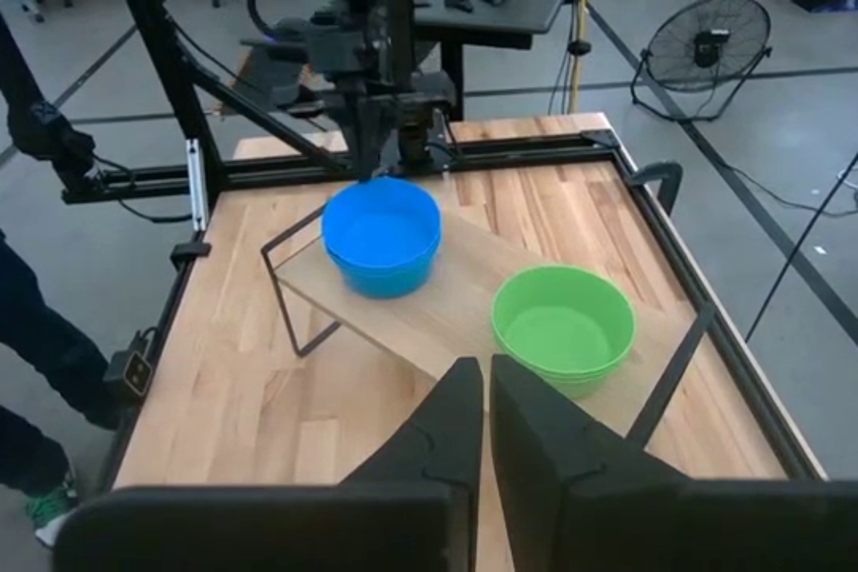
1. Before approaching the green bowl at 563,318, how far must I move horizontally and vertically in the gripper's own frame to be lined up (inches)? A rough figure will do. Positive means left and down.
(-4, 5)
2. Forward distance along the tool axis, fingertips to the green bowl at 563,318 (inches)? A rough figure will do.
14
